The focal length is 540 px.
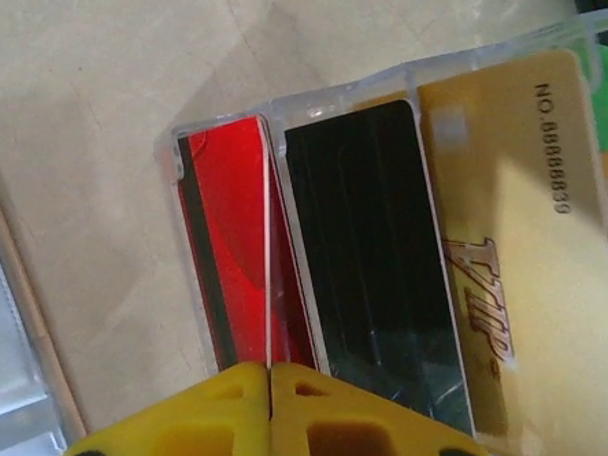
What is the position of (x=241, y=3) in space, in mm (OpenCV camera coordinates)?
(-21, -75, 174)

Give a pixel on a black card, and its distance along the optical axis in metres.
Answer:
(371,234), 0.132 metres

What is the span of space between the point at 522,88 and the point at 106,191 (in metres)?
0.126

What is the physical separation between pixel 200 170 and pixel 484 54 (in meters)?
0.080

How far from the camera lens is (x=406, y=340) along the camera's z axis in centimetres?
13.2

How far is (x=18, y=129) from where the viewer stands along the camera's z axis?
16.1 cm

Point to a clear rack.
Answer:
(296, 108)

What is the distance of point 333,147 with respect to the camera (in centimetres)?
13.4

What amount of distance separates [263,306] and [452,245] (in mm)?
53

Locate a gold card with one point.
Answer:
(529, 275)

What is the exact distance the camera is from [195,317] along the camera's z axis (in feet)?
0.596

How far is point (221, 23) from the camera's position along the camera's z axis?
173 millimetres

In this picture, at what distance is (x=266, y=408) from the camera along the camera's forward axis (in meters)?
0.076

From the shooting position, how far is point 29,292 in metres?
0.167

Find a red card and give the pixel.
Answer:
(229, 260)

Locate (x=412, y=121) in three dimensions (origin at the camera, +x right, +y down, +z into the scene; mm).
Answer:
(23, -22, 113)

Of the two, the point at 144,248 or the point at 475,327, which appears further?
the point at 144,248

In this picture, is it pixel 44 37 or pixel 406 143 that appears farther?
pixel 44 37

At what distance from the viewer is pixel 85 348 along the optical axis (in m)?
0.174

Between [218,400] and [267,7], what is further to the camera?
[267,7]

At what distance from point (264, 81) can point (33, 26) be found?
76 mm
